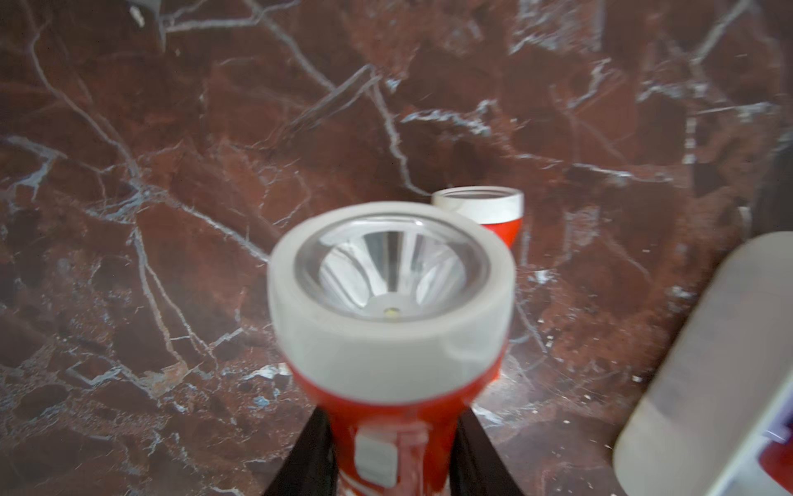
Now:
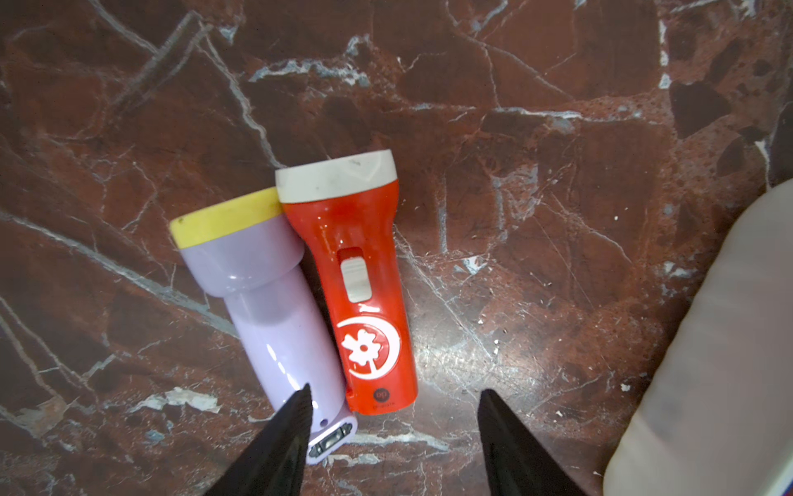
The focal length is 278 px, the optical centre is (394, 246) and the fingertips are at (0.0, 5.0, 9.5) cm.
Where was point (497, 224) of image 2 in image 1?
[563, 247]
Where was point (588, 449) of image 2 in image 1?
[604, 426]
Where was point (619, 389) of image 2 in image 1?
[632, 380]
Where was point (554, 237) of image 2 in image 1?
[602, 261]
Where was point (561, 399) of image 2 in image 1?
[590, 385]
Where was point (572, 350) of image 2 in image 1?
[603, 347]
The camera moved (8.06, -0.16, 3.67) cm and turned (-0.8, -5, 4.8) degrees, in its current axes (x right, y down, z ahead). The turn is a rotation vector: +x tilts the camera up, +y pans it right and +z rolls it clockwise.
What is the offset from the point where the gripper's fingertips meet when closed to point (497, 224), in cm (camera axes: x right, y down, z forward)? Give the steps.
In image 1: (563, 247)
Lens distortion: small
Corrected for the turn = (563, 247) rotated by (0.8, 5, -4.8) degrees = (598, 227)
Shift in x = 598 - 497 = 101 px
Pixels from centre = 598 - 394 = 204 px
Depth = (focal length · move right - pixels from centre · move ahead) / shift = (278 · 8.06 - 204 · 3.67) / 101 = (2240.68 - 748.68) / 101 = 1492 / 101 = 14.8 cm
Right of the camera = (x - centre x) · depth / focal length = (497 - 394) · 14.8 / 278 = 5.5 cm
Down from the camera = (y - centre y) · depth / focal length = (224 - 246) · 14.8 / 278 = -1.2 cm
Offset = (right, down, depth) - fingertips = (5.5, -1.2, 14.8) - (0.0, 5.0, 9.5) = (5.5, -6.2, 5.3) cm
Would the fingertips close on that exact spot? no
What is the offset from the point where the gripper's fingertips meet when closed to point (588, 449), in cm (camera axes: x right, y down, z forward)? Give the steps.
In image 1: (604, 426)
Lens distortion: small
Corrected for the turn = (604, 426) rotated by (0.8, 5, -4.8) degrees = (658, 414)
Shift in x = 658 - 588 = 70 px
Pixels from centre = 658 - 394 = 264 px
Depth = (focal length · move right - pixels from centre · move ahead) / shift = (278 · 8.06 - 264 · 3.67) / 70 = (2240.68 - 968.88) / 70 = 1271.8 / 70 = 18.2 cm
Right of the camera ≈ 12.8 cm
Down from the camera ≈ 12.5 cm
Offset = (right, down, depth) - fingertips = (12.8, 12.5, 18.2) - (0.0, 5.0, 9.5) = (12.8, 7.5, 8.7) cm
Would the fingertips close on that exact spot? no
